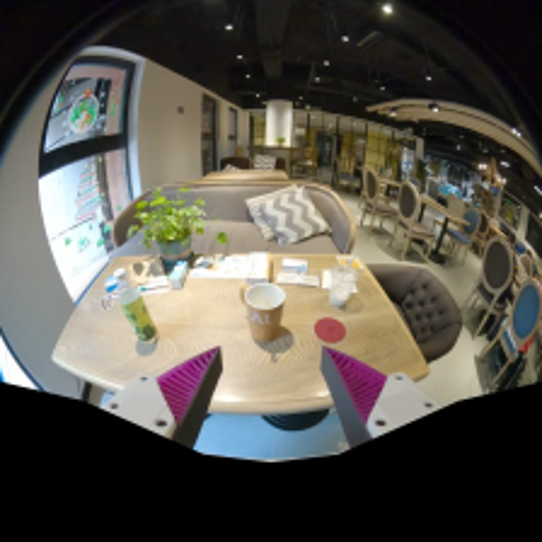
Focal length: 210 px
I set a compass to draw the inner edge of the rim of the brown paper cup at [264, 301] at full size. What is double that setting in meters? 0.080 m
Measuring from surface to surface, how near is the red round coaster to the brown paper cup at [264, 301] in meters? 0.099 m
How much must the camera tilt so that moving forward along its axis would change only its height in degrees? 55°
